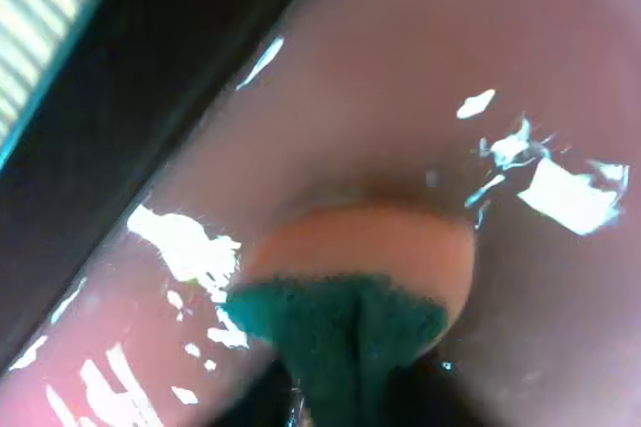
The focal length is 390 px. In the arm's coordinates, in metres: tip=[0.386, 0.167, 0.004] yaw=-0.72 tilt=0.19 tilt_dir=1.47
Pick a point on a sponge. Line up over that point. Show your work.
Sponge: pixel (349, 294)
Going straight down, the gripper lands at: (348, 339)
Gap right in the picture ≈ 0.002 m
Gap up in the picture ≈ 0.026 m
Picture right, in the arm's axes = (cos(yaw), sin(yaw)) = (cos(-0.72), sin(-0.72)) = (0.752, -0.659)
Picture up, in the arm's axes = (-sin(yaw), cos(yaw)) = (0.659, 0.752)
Move = gap right × picture right + gap up × picture up = 0.002 × (0.752, -0.659) + 0.026 × (0.659, 0.752) = (0.019, 0.018) m
Goal = tip + move = (0.386, 0.167) + (0.019, 0.018) = (0.405, 0.185) m
Distance to move = √(0.019² + 0.018²) = 0.026 m
Lined up before moving (within 0.02 m)? 0.026 ≥ 0.02, so no
